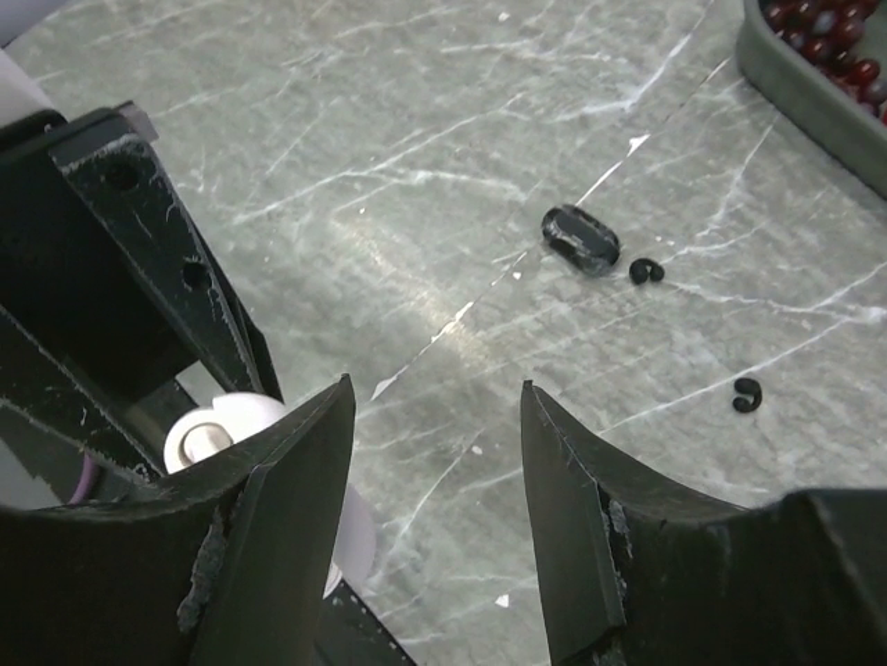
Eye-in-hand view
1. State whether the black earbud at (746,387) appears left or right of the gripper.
Right, judging by the image.
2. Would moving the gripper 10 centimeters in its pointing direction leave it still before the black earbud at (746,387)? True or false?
True
